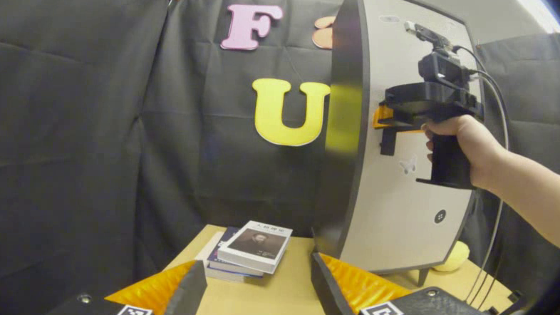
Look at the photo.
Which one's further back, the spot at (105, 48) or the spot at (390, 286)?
the spot at (105, 48)
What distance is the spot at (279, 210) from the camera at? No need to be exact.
approx. 100 cm
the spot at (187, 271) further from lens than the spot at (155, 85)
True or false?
false
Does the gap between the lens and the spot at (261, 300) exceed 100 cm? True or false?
false
